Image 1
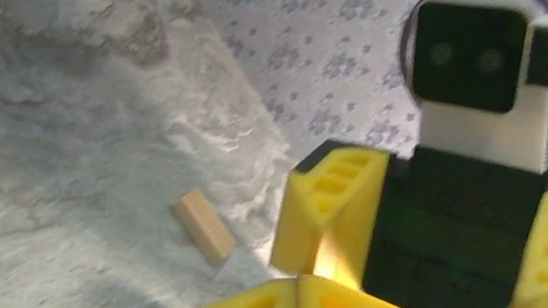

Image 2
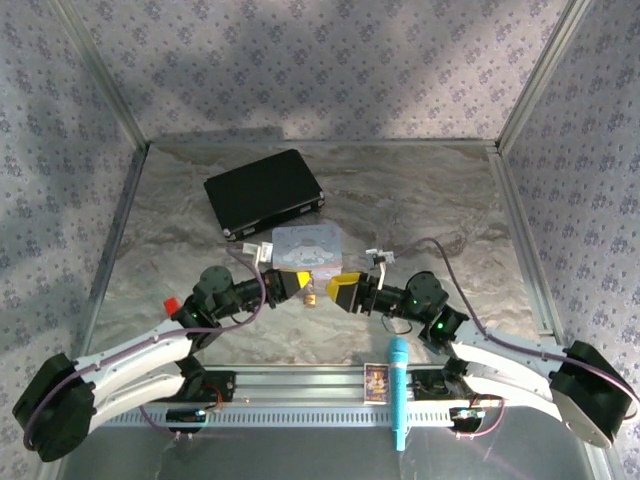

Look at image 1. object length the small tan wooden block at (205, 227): 0.063 m
